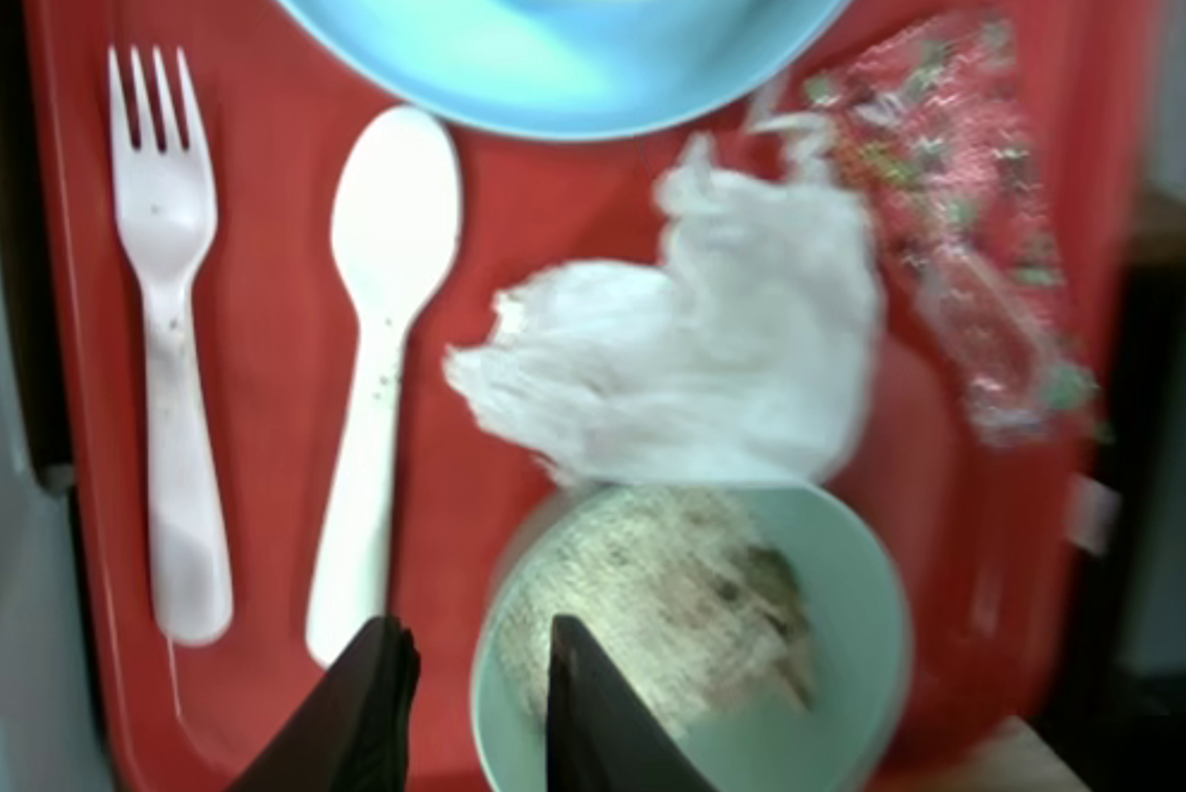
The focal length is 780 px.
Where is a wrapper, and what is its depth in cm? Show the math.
Pixel: (960, 214)
Endpoints: (897, 35), (1061, 412)
Apparent size = √((1061 - 897)² + (412 - 35)²) = 411 px
Real size ≈ 12.7 cm
Depth = focal length · real size / apparent size = 780 · 12.7 / 411 = 24.1 cm
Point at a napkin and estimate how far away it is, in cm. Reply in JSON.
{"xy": [697, 331], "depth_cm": 19.5}
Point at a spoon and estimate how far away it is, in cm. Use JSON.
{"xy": [374, 360], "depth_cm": 21.7}
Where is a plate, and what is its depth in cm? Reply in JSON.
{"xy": [551, 46], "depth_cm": 20.3}
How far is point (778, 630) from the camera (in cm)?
23.6
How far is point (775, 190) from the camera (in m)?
0.21
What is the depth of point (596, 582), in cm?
23.4
